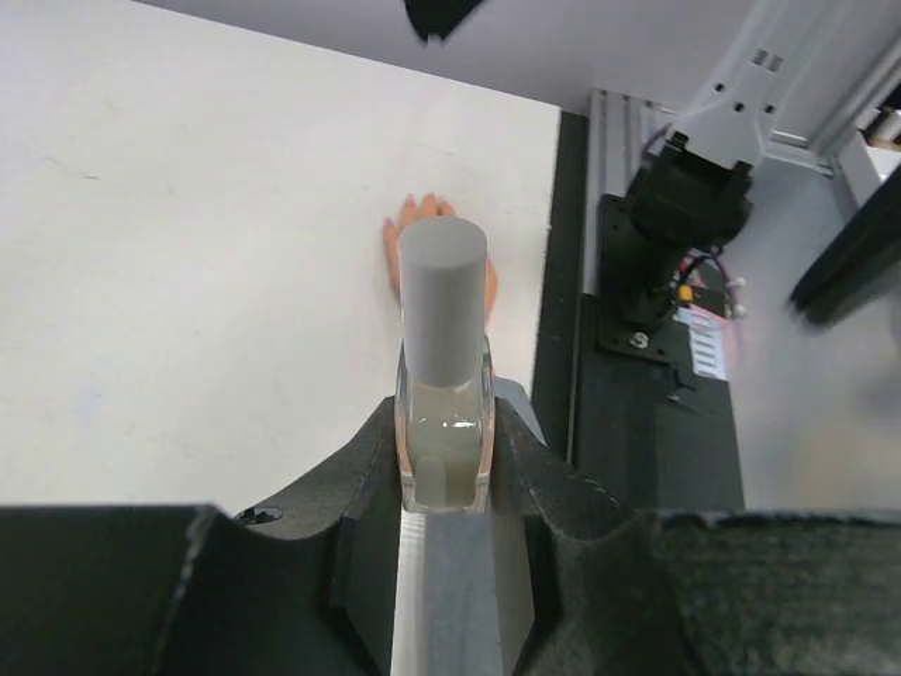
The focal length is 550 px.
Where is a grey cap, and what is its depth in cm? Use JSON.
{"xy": [445, 247], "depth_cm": 9.4}
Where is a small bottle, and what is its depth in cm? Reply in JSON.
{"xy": [445, 397], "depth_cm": 11.3}
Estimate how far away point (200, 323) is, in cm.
41.9
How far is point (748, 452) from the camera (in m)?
0.428
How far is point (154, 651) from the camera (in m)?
0.030
